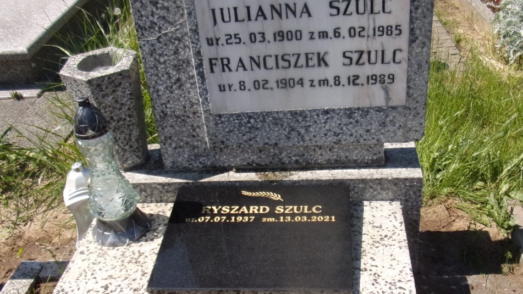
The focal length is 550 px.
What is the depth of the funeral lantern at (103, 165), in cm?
129.5
